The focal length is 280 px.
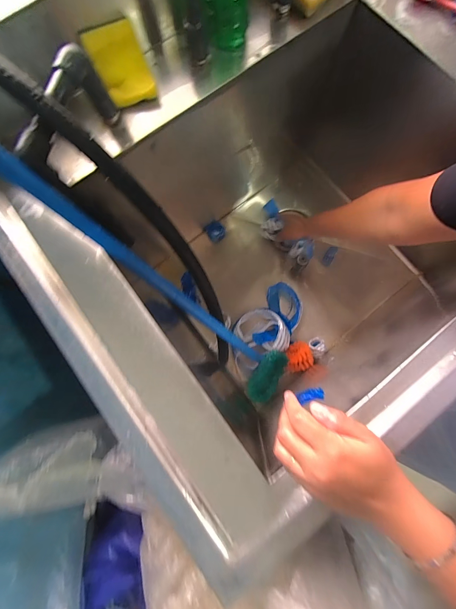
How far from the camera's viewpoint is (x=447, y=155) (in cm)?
70.0

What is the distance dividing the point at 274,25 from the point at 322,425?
0.54m

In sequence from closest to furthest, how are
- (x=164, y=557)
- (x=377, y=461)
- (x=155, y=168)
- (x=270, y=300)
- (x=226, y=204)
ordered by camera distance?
1. (x=377, y=461)
2. (x=164, y=557)
3. (x=155, y=168)
4. (x=270, y=300)
5. (x=226, y=204)

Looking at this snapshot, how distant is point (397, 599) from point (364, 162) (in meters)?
0.86

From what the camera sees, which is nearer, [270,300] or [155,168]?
[155,168]

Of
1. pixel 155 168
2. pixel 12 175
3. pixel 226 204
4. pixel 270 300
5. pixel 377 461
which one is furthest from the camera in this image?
pixel 226 204

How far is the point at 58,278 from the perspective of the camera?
0.35m

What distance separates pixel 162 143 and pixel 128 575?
58.4 cm

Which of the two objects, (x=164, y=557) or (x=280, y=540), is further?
(x=164, y=557)

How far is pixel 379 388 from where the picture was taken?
30.2cm

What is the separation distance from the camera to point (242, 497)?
0.30 meters

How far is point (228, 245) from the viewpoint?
2.356 ft

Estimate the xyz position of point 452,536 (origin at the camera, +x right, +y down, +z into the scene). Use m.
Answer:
(0.190, 0.194, 0.237)

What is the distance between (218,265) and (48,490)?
515mm

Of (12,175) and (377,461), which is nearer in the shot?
(377,461)

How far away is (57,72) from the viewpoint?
0.949 ft

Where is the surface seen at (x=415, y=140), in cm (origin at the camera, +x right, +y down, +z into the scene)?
(48.1, -42.0, 67.8)

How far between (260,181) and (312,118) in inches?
7.23

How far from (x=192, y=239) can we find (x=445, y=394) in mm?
600

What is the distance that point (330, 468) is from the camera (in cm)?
24.6

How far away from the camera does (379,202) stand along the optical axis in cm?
40.8

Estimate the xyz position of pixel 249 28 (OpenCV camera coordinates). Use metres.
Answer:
(0.031, -0.389, 0.378)

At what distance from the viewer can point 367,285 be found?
27.71 inches
